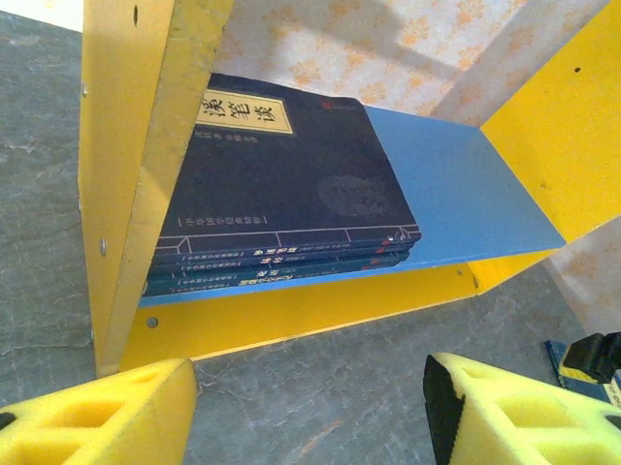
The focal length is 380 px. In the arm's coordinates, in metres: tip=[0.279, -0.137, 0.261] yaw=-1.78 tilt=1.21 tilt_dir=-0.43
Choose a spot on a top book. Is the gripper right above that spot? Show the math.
Top book: pixel (287, 173)
Going straight down, the gripper lands: below the image
Gap right in the image ≈ 0.019 m
Gap up in the image ≈ 0.148 m
Image right, in the arm's axes = (cos(yaw), sin(yaw)) = (cos(-1.78), sin(-1.78)) = (-0.208, -0.978)
Image up, in the arm's axes = (-sin(yaw), cos(yaw)) = (0.978, -0.208)
Move = gap right × image right + gap up × image up = 0.019 × (-0.208, -0.978) + 0.148 × (0.978, -0.208) = (0.141, -0.049) m
New position = tip + move = (0.279, -0.137) + (0.141, -0.049) = (0.420, -0.186) m
Length of the move = √(0.141² + (-0.049)²) = 0.149 m
Lined up (within 0.02 m)? 0.149 ≥ 0.02, so no
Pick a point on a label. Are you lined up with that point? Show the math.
Label: pixel (223, 108)
Going straight down, the gripper lands: below the image
Gap right in the image ≈ -0.029 m
Gap up in the image ≈ 0.183 m
Image right, in the arm's axes = (cos(yaw), sin(yaw)) = (cos(-1.78), sin(-1.78)) = (-0.208, -0.978)
Image up, in the arm's axes = (-sin(yaw), cos(yaw)) = (0.978, -0.208)
Move = gap right × image right + gap up × image up = -0.029 × (-0.208, -0.978) + 0.183 × (0.978, -0.208) = (0.185, -0.010) m
New position = tip + move = (0.279, -0.137) + (0.185, -0.010) = (0.464, -0.147) m
Length of the move = √(0.185² + (-0.010)²) = 0.185 m
Lined up (within 0.02 m)? 0.185 ≥ 0.02, so no
